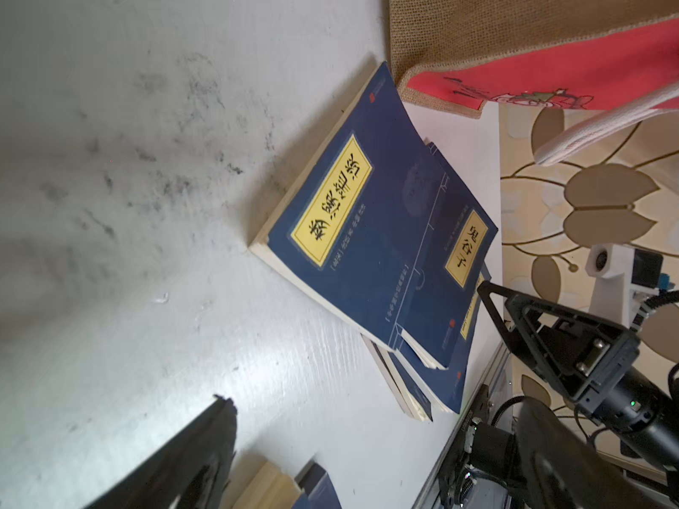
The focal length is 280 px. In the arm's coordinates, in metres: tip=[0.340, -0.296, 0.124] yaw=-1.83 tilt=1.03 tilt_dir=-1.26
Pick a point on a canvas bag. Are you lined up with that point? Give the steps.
Canvas bag: at (634, 59)
Spot straight below the gripper: (224, 353)
Error right in the picture ≈ 0.201 m
Error up in the picture ≈ 0.185 m
Picture right, in the arm's axes = (cos(yaw), sin(yaw)) = (cos(-1.83), sin(-1.83)) = (-0.256, -0.967)
Picture up, in the arm's axes = (-sin(yaw), cos(yaw)) = (0.967, -0.256)
Move = error right · picture right + error up · picture up = 0.201 · (-0.256, -0.967) + 0.185 · (0.967, -0.256) = (0.127, -0.242) m
Target = tip + move = (0.340, -0.296) + (0.127, -0.242) = (0.467, -0.538) m
Length of the move = √(0.127² + (-0.242)²) = 0.273 m
Lined up (within 0.02 m)? 0.273 ≥ 0.02, so no
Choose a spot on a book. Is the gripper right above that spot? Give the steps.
Book: at (351, 234)
Spot straight below the gripper: (224, 353)
Error right in the picture ≈ 0.077 m
Error up in the picture ≈ 0.065 m
Picture right, in the arm's axes = (cos(yaw), sin(yaw)) = (cos(-1.83), sin(-1.83)) = (-0.256, -0.967)
Picture up, in the arm's axes = (-sin(yaw), cos(yaw)) = (0.967, -0.256)
Move = error right · picture right + error up · picture up = 0.077 · (-0.256, -0.967) + 0.065 · (0.967, -0.256) = (0.043, -0.091) m
Target = tip + move = (0.340, -0.296) + (0.043, -0.091) = (0.383, -0.387) m
Length of the move = √(0.043² + (-0.091)²) = 0.101 m
Lined up (within 0.02 m)? 0.101 ≥ 0.02, so no
